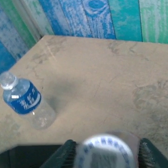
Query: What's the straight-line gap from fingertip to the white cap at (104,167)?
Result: 0.016 m.
